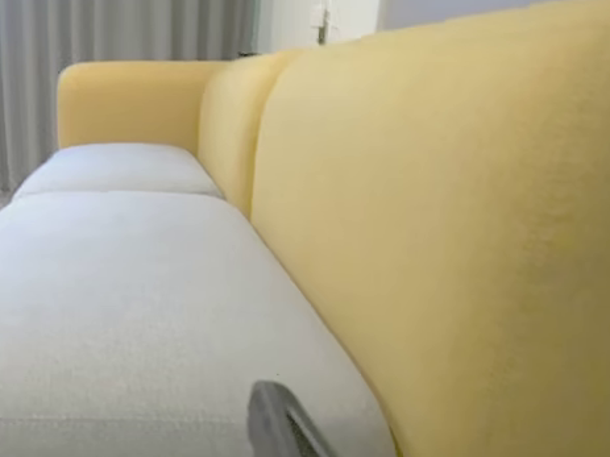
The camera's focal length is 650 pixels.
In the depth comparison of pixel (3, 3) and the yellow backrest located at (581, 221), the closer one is the yellow backrest located at (581, 221).
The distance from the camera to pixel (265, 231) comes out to 137.0 centimeters.
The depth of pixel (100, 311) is 67.1 centimeters.
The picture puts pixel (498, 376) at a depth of 55.3 centimeters.
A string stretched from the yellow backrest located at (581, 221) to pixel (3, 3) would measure 340.6 centimeters.
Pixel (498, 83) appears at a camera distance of 59.6 centimeters.
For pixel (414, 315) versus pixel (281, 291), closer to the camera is pixel (414, 315).
